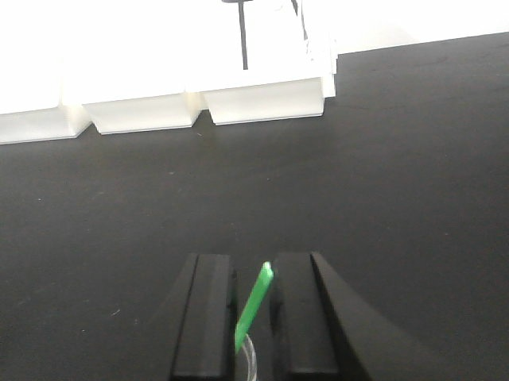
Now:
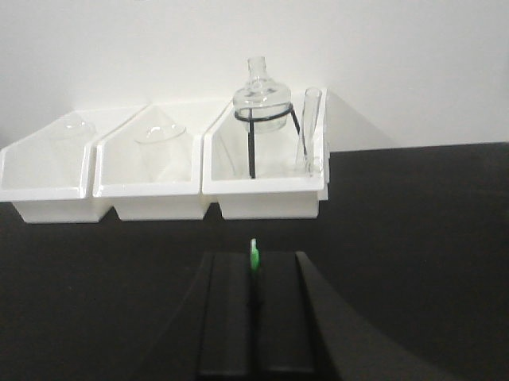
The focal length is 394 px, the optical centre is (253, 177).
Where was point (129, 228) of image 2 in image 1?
[109, 140]
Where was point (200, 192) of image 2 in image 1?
[184, 91]
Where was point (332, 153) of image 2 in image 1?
[340, 54]
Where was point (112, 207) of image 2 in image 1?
[91, 121]
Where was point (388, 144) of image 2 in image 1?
[404, 40]
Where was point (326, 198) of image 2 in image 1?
[333, 93]
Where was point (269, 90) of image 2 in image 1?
out of view
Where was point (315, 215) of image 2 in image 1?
[320, 111]
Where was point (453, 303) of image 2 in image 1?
[490, 188]
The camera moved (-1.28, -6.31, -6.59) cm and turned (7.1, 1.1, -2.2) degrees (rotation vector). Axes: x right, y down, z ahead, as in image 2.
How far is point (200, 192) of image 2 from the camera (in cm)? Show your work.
In image 1: (184, 91)
Lens distortion: small
Corrected for the turn = (184, 91) rotated by (-7.1, -1.1, 2.2) degrees = (180, 138)
Disparity in y = 138 − 192 = -54 px
Pixels from centre = 138 − 177 = -39 px
Depth = (focal length × move down − pixels from centre × move ahead) / disparity = (394 × (-6.31) − (-39) × (-6.59)) / (-54) = (-2486.14 − 257.01) / (-54) = -2743.15 / (-54) = 50.8 cm
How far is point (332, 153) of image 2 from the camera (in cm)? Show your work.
In image 1: (340, 54)
Lens distortion: small
Corrected for the turn = (340, 54) rotated by (-7.1, -1.1, 2.2) degrees = (333, 109)
Disparity in y = 109 − 153 = -44 px
Pixels from centre = 109 − 177 = -68 px
Depth = (focal length × move down − pixels from centre × move ahead) / disparity = (394 × (-6.31) − (-68) × (-6.59)) / (-44) = (-2486.14 − 448.12) / (-44) = -2934.26 / (-44) = 66.7 cm
